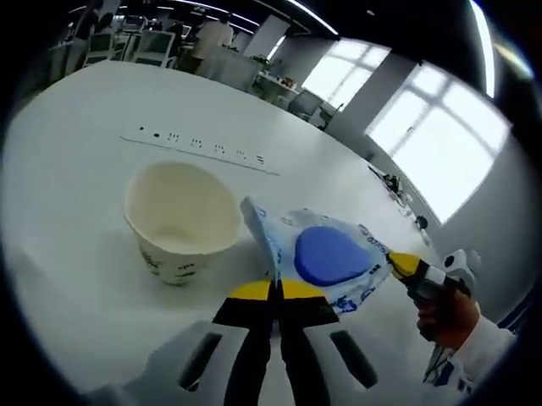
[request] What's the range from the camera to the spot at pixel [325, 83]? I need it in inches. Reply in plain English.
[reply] The depth is 123.2 inches.
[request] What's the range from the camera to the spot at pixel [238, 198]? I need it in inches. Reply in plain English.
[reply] The depth is 9.3 inches.
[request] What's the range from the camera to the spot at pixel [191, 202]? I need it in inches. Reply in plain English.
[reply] The depth is 4.6 inches.
